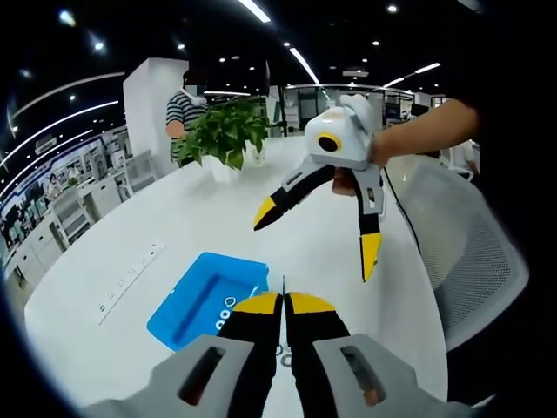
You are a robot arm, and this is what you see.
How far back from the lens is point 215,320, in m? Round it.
0.22
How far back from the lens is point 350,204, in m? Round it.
0.49
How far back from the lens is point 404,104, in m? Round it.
4.16
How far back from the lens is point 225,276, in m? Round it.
0.29
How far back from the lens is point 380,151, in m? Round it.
0.21
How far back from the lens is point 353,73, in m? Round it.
4.10
